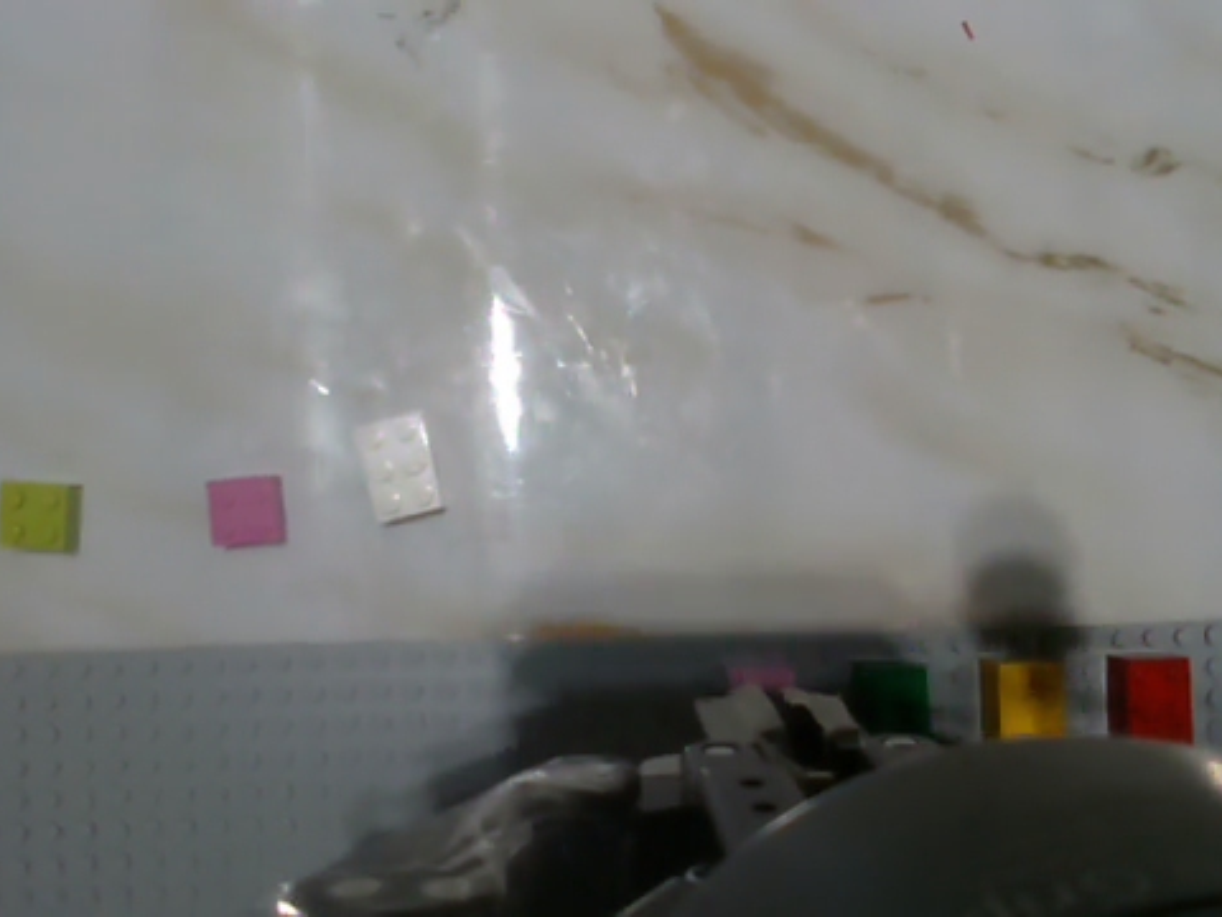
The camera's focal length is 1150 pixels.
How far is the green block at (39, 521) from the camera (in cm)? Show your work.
Real span ≈ 1.6 cm
Opposite edges: (39, 485), (39, 551)
Apparent span = 551 - 485 = 66 px
Distance from the camera = focal length × real span / apparent span = 1150 × 1.6 / 66 = 27.9 cm
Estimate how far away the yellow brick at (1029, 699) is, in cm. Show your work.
Real span ≈ 2.0 cm
Opposite edges: (981, 699), (1062, 699)
Apparent span = 1062 - 981 = 81 px
Distance from the camera = focal length × real span / apparent span = 1150 × 2.0 / 81 = 28.4 cm
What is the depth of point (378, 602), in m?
0.285
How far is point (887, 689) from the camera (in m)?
0.284
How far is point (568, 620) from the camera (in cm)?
28.7
